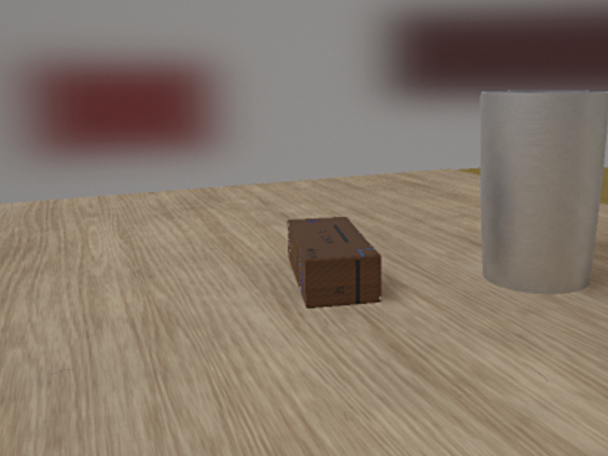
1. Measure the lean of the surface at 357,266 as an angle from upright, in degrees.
0
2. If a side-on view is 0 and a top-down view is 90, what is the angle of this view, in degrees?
14
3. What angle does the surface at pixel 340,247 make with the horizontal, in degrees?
0
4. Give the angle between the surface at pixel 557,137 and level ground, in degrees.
89
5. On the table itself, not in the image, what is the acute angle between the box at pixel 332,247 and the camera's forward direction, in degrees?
7
